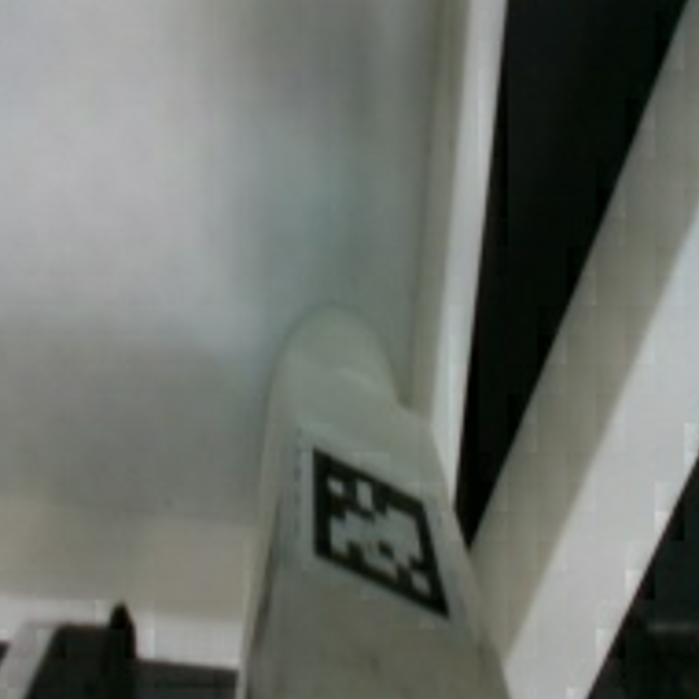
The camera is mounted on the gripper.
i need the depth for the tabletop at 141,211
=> Maybe 13.9 centimetres.
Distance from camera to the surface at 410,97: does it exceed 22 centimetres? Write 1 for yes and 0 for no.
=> 0
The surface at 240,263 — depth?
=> Roughly 14.3 centimetres from the viewpoint.
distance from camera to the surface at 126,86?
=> I'd say 13.4 centimetres.
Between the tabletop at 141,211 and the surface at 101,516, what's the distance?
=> Looks like 4.6 centimetres.
